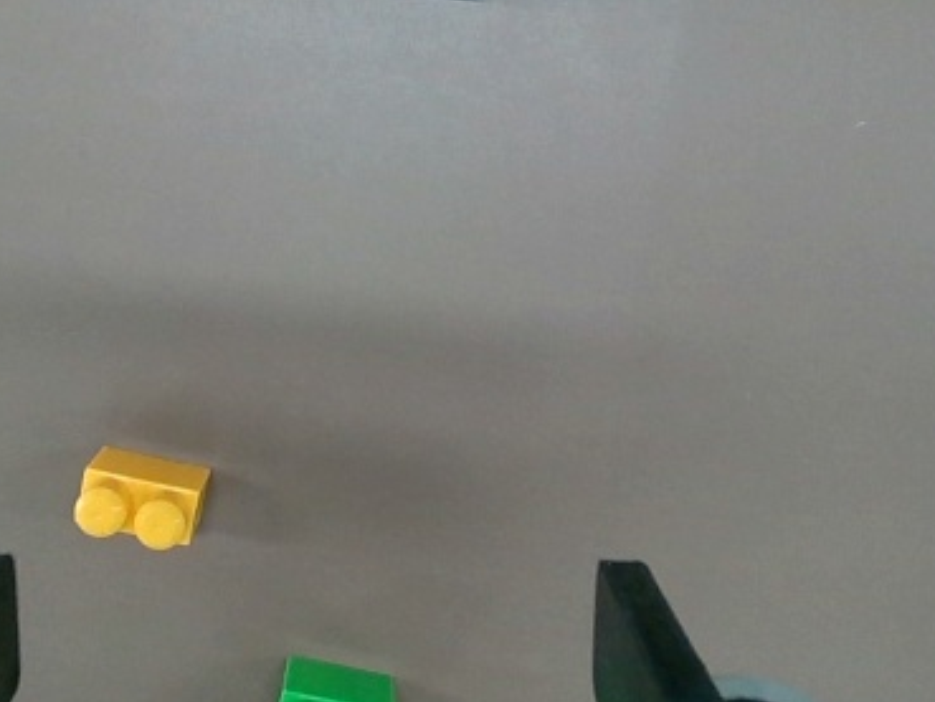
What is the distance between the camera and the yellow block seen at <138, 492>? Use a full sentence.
The yellow block seen at <138, 492> is at a depth of 52 centimetres.
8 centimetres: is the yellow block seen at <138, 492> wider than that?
no
